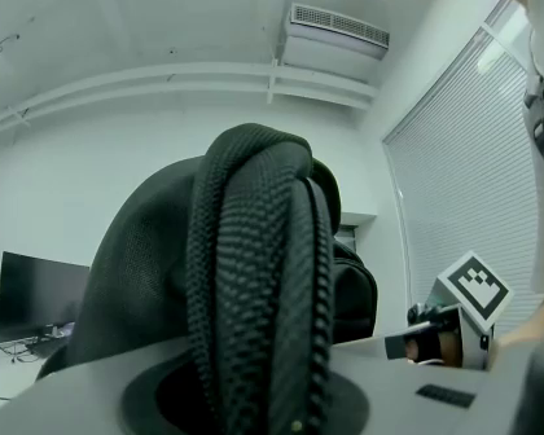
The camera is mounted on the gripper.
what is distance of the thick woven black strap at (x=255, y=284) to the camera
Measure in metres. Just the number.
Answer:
0.061
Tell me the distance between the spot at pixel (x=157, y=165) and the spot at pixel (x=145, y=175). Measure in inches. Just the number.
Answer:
5.2
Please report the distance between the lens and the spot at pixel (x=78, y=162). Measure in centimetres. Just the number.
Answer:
129.8
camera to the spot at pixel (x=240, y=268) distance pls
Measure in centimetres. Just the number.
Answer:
6.3
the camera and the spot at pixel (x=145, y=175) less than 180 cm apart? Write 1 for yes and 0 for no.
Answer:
1
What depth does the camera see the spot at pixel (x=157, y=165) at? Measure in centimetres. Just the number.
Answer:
144.3
